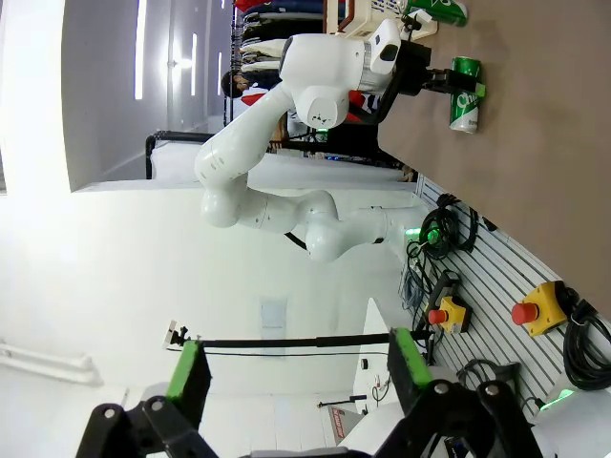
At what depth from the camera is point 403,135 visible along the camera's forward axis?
90.2cm

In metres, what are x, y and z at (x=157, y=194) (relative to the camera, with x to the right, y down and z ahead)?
(-0.841, -0.239, 1.803)

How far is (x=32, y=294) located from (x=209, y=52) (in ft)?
15.373

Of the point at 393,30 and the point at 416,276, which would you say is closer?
the point at 393,30

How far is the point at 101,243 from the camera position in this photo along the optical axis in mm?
1884

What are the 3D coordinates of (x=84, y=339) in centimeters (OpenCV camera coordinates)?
(-169.5, 78.6, 216.2)

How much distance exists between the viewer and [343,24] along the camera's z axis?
67.8 cm

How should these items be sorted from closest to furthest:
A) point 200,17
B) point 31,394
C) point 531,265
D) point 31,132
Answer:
point 531,265, point 31,132, point 31,394, point 200,17

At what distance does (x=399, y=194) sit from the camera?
6.892 feet

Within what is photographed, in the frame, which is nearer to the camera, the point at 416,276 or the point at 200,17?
the point at 416,276

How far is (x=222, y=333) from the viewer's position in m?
2.182

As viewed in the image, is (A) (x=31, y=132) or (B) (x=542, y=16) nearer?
(B) (x=542, y=16)

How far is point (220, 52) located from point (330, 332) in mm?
5045

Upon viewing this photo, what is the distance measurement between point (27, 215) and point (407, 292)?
7.690 feet

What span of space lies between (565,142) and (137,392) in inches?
118.38

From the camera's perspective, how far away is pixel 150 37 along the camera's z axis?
285.1 centimetres

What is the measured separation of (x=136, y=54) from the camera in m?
2.599

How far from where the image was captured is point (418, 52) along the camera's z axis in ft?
1.593

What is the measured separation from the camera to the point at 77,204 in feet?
5.868

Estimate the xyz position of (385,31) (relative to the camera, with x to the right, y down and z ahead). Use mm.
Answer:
(120, -311, 448)

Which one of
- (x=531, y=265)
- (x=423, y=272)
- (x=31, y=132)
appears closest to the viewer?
(x=531, y=265)

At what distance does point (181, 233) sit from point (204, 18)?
4.572 meters

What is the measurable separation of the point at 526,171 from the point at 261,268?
5.620 feet
